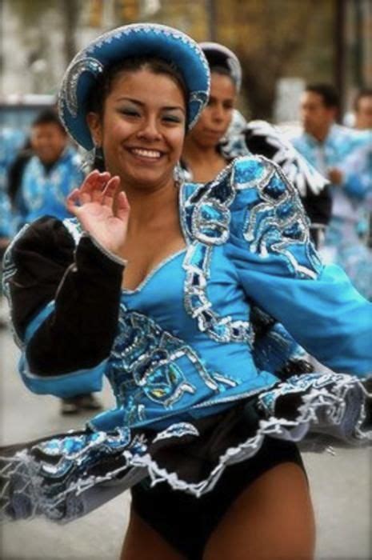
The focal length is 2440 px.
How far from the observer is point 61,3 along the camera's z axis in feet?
123

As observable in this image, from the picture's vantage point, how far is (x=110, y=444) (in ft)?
16.7

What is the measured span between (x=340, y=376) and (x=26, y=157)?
13.1 metres

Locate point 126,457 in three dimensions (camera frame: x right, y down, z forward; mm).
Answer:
(-123, 364, 5004)

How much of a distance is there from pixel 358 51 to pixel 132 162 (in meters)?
31.0

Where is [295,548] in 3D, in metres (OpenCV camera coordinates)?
(0.22, 0.54, 4.93)

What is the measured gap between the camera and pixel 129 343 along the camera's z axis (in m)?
5.24

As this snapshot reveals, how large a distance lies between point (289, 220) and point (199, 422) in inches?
20.2

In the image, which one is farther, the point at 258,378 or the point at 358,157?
the point at 358,157

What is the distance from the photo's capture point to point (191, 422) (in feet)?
16.8

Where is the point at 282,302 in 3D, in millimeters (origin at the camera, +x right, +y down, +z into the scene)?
(205, 47, 5213)

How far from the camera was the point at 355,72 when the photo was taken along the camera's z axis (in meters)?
36.4

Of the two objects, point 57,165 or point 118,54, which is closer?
point 118,54

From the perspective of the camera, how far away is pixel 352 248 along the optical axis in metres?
15.0

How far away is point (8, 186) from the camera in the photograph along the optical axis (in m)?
18.4

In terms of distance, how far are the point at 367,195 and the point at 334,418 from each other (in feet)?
34.5

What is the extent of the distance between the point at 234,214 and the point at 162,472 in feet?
2.19

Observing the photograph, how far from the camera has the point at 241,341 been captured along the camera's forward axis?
5.24m

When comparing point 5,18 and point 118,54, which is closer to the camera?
point 118,54

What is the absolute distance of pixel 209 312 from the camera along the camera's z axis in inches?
204

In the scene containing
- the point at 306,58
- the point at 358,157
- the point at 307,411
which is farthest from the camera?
the point at 306,58

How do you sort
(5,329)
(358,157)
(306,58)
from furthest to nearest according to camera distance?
(306,58), (5,329), (358,157)

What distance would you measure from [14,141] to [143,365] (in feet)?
57.5
